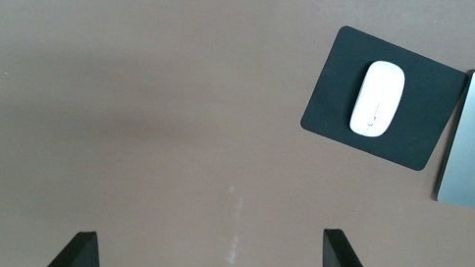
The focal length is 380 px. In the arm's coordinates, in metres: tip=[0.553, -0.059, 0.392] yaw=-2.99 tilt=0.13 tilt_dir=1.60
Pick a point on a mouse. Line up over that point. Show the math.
Mouse: at (378, 98)
Spot straight below the gripper: (233, 77)
Gap right in the image ~ 0.205 m
Gap up in the image ~ -0.030 m
Image right, in the arm's axes = (cos(yaw), sin(yaw)) = (cos(-2.99), sin(-2.99)) = (-0.989, -0.151)
Image up, in the arm's axes = (-sin(yaw), cos(yaw)) = (0.151, -0.989)
Move = gap right * image right + gap up * image up = 0.205 * (-0.989, -0.151) + (-0.030) * (0.151, -0.989) = (-0.207, -0.001) m
Target = tip + move = (0.553, -0.059) + (-0.207, -0.001) = (0.346, -0.060) m
Distance to move = sqrt((-0.207)**2 + (-0.001)**2) = 0.207 m
Already lined up (within 0.02 m)? 0.207 >= 0.02, so no
